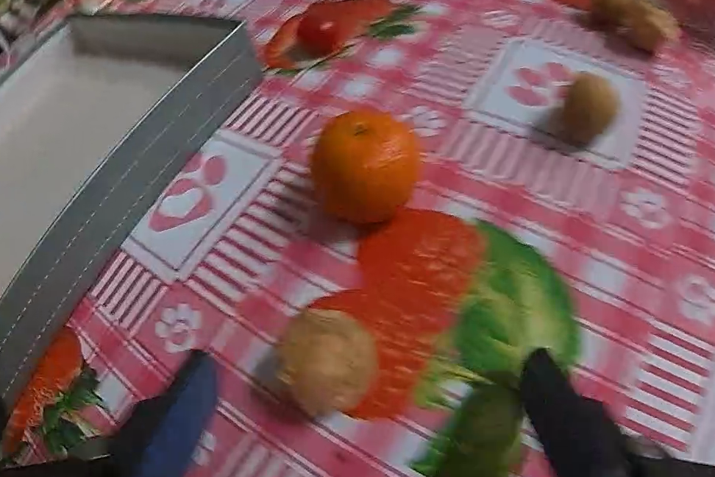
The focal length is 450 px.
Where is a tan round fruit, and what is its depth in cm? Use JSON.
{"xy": [589, 110], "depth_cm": 15.2}
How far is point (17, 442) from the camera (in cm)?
13.1
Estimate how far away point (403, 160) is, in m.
0.142
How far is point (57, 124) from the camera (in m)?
0.236
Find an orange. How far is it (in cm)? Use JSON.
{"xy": [364, 167], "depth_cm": 13.9}
